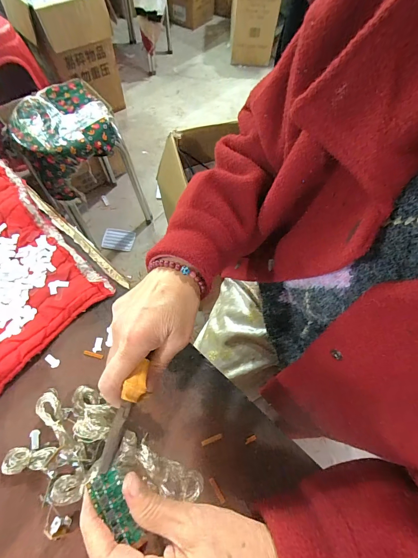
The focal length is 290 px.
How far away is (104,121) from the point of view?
0.892 meters

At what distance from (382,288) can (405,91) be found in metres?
0.121

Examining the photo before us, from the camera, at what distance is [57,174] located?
872 mm

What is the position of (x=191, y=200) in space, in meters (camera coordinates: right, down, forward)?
(-0.017, -0.075, 0.282)

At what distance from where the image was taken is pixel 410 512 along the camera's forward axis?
0.718ft

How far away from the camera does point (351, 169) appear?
191 mm

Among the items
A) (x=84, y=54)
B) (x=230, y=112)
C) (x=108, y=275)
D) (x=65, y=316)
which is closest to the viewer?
(x=65, y=316)

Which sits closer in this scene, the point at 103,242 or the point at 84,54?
the point at 103,242

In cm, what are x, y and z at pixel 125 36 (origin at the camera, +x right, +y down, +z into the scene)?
(-63.5, -184.3, 221.7)

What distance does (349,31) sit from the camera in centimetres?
19.6

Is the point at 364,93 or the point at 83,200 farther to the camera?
the point at 83,200

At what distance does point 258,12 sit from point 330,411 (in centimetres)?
226.9

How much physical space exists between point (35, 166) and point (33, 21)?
2.908ft

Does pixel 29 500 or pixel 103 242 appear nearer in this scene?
pixel 29 500

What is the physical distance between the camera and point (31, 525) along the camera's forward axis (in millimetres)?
263

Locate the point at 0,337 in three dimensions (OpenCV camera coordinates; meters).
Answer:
(-0.235, 0.065, 0.328)

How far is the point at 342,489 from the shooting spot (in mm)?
235

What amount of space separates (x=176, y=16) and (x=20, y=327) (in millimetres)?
2685

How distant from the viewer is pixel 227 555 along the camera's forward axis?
187 mm

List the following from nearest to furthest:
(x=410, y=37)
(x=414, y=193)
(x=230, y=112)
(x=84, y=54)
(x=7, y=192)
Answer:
(x=410, y=37)
(x=414, y=193)
(x=7, y=192)
(x=84, y=54)
(x=230, y=112)

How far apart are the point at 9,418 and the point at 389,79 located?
1.380ft

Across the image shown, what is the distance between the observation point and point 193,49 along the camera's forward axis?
2.154 metres

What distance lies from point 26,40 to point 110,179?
2.200 feet
